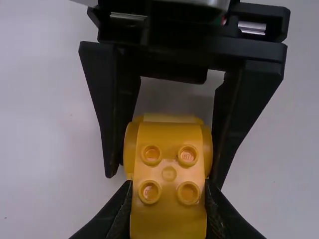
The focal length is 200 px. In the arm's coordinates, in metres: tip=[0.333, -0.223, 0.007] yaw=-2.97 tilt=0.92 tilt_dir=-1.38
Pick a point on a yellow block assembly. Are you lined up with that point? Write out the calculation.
Yellow block assembly: at (169, 170)
Spot straight below the gripper: (164, 191)
Error right in the picture ≈ 0.002 m
Error up in the picture ≈ 0.008 m
Picture right, in the arm's axes = (cos(yaw), sin(yaw)) = (cos(-2.97), sin(-2.97)) = (-0.985, -0.171)
Picture up, in the arm's axes = (-sin(yaw), cos(yaw)) = (0.171, -0.985)
Move = error right × picture right + error up × picture up = 0.002 × (-0.985, -0.171) + 0.008 × (0.171, -0.985) = (-0.001, -0.008) m
Target = tip + move = (0.333, -0.223) + (-0.001, -0.008) = (0.332, -0.231) m
Distance to move = √((-0.001)² + (-0.008)²) = 0.008 m
Lined up (within 0.02 m)? 0.008 < 0.02, so yes
